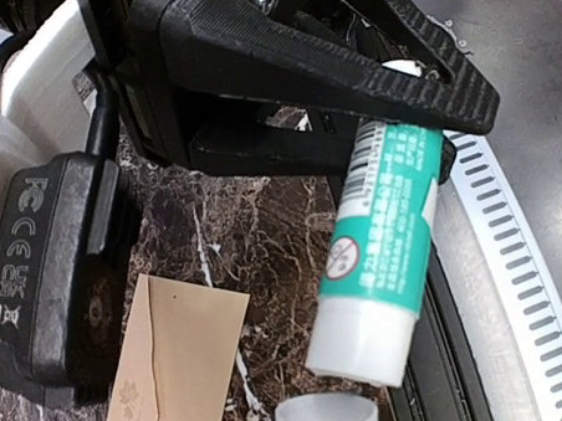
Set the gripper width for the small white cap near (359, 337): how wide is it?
2.0 cm.

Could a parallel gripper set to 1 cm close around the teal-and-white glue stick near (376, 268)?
Nope.

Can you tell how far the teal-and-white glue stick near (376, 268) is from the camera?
8.6 cm.

